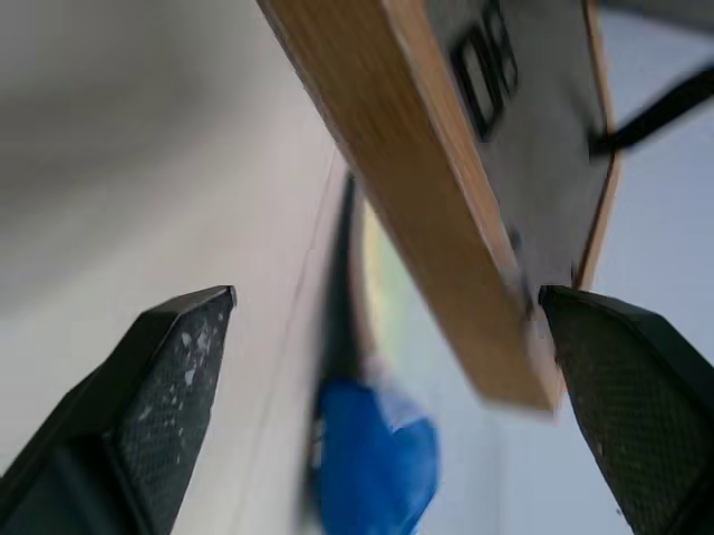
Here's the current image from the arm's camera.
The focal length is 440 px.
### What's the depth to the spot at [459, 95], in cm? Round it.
About 9 cm.

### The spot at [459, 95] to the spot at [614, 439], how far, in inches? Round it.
About 3 in.

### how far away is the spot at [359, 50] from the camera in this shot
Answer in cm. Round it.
About 7 cm.

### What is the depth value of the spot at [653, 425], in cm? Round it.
About 7 cm.

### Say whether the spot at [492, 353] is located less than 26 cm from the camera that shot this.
Yes.

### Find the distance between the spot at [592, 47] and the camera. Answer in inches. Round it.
About 9 in.

